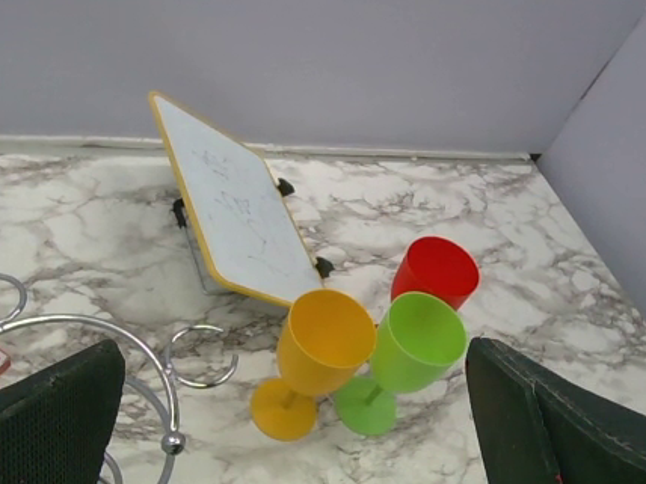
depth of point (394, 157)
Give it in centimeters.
101.8 cm
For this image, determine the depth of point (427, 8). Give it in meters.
0.841 m
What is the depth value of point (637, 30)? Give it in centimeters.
98.3 cm
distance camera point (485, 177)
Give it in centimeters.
105.9 cm
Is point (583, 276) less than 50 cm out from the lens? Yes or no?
No
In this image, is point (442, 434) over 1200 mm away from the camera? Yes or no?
No
